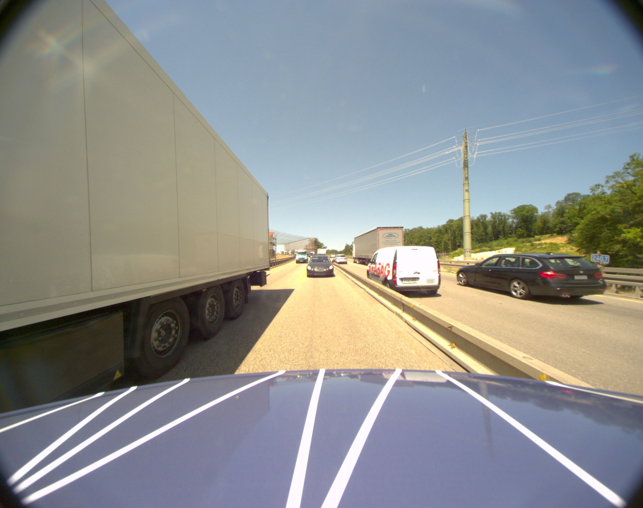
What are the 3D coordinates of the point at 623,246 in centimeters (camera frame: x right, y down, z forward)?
(6210, -198, 4667)

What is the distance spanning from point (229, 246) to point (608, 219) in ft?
238

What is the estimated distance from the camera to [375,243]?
23.0m

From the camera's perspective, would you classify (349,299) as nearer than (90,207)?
No

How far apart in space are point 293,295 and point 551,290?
26.6ft

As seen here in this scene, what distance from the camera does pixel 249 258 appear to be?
640cm

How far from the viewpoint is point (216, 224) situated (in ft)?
14.4

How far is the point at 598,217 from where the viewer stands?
46.3m

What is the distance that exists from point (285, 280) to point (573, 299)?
40.1ft

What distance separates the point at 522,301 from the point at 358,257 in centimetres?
2474

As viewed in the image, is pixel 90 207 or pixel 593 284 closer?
pixel 90 207

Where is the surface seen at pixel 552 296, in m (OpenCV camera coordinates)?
(6.15, 1.07, 6.05)

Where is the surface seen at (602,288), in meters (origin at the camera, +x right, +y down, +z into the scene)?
(6.21, 0.70, 5.02)

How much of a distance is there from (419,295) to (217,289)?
482 cm

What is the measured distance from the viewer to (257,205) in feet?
24.2

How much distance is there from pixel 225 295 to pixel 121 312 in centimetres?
284

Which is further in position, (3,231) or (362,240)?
(362,240)

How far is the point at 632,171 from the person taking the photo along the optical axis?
39285mm

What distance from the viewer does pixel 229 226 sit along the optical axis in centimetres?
498

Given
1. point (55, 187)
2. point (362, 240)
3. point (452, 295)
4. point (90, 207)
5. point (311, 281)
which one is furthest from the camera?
point (362, 240)

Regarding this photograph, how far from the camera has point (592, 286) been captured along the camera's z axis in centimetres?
502

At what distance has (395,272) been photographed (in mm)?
7166

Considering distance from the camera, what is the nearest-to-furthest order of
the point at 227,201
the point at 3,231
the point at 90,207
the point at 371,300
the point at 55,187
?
the point at 3,231, the point at 55,187, the point at 90,207, the point at 227,201, the point at 371,300
